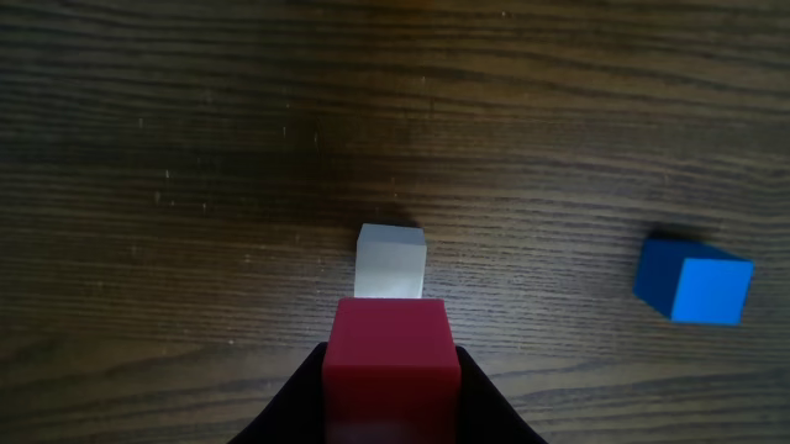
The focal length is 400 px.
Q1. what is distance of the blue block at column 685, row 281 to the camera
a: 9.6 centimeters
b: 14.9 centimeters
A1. b

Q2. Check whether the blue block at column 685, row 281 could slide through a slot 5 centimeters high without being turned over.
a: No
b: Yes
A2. b

